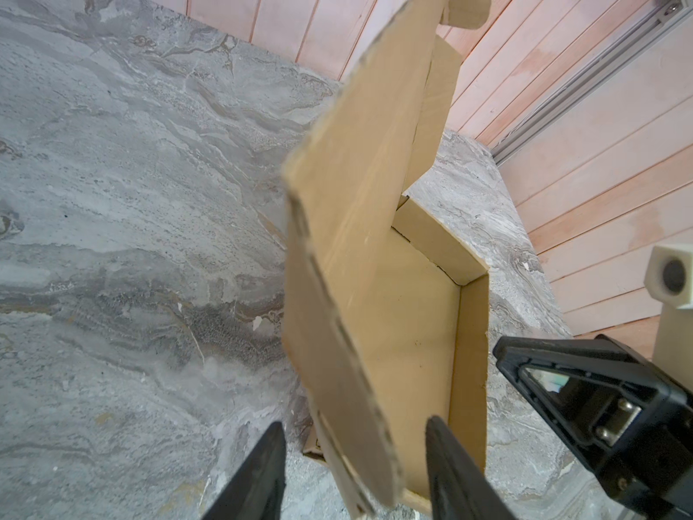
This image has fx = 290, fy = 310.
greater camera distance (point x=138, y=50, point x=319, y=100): Point x=319, y=100.
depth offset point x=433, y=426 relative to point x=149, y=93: -219mm.
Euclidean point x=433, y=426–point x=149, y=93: 375mm.
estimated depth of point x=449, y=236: 385mm.
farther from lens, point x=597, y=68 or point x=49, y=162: Point x=597, y=68.
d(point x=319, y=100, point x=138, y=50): 219mm.
